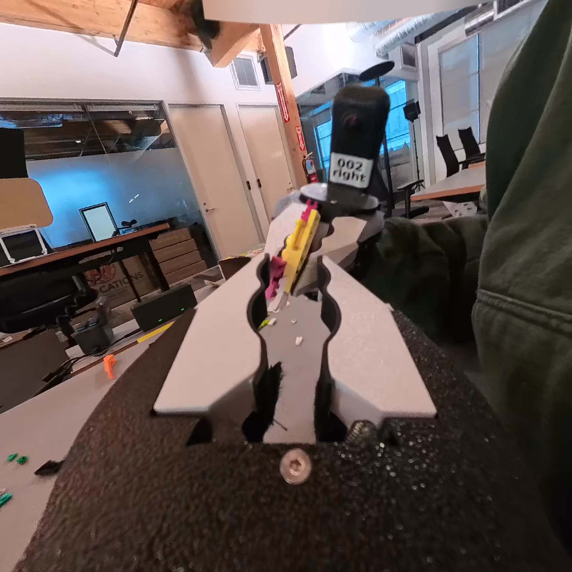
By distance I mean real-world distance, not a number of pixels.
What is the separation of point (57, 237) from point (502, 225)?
4121 mm

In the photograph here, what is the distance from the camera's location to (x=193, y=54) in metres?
3.834

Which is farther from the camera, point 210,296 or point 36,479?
point 36,479

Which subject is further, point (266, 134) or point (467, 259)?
point (266, 134)

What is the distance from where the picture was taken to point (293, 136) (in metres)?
3.547

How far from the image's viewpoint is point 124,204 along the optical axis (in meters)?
3.535

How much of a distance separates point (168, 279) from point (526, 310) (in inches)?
168.55

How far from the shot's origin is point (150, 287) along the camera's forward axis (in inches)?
155.37

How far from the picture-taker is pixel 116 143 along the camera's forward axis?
134.48 inches

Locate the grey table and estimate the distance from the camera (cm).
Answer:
(30, 445), 31.7 cm

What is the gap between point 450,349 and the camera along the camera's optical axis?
0.267m

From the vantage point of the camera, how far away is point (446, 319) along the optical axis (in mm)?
281

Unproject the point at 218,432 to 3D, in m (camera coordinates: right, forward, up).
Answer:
(-0.015, 0.059, -0.032)

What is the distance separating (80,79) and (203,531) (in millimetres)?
4522

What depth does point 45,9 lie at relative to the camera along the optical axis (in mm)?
2766

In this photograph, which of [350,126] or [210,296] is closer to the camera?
[210,296]

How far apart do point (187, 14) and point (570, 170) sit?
5.299 meters

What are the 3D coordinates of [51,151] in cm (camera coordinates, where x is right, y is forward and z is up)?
(-267.0, 304.9, 153.0)

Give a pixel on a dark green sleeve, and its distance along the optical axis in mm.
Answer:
(539, 207), 140 mm
